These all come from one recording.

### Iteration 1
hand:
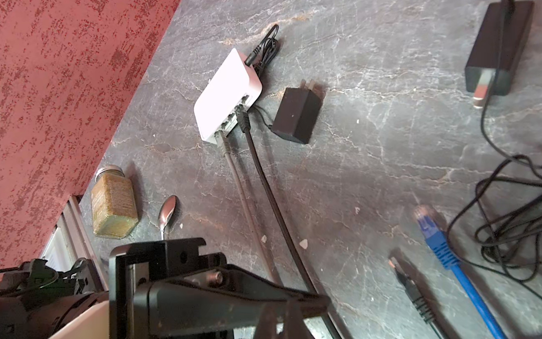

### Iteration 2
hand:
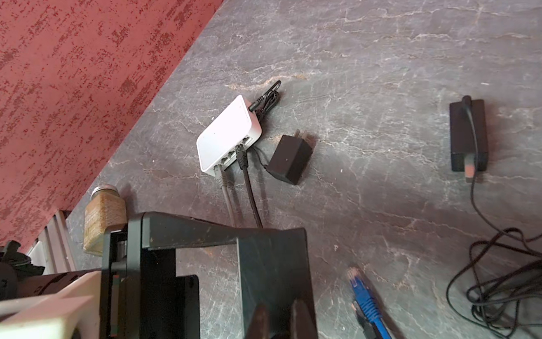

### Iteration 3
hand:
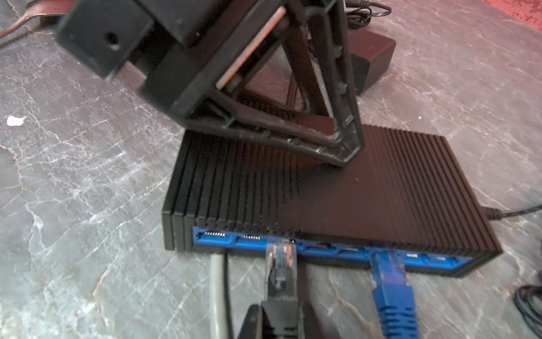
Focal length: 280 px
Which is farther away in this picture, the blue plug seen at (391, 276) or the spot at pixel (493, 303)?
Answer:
Farther: the spot at pixel (493, 303)
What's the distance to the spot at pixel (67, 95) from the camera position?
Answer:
It's roughly 17 cm from the lens.
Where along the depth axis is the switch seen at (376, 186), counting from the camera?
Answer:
13 cm from the camera.
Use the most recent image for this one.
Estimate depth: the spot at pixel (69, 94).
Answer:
17 cm from the camera.
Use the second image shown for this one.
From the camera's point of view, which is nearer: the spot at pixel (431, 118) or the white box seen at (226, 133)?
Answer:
Should be the spot at pixel (431, 118).
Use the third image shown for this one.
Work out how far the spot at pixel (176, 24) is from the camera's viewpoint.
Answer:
Somewhere near 6 cm.
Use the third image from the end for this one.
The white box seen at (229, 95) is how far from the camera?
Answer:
Somewhere near 35 cm.
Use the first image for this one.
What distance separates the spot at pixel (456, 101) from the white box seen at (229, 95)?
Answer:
I get 24 cm.
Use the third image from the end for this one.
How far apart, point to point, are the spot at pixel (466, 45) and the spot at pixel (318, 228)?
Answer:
That's roughly 19 cm.
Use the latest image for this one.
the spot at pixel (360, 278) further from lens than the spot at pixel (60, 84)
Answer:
no
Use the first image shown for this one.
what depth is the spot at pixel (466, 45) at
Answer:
Around 23 cm.
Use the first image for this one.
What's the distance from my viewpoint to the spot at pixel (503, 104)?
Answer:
20 cm or so.
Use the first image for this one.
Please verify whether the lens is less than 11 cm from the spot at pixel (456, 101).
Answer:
no
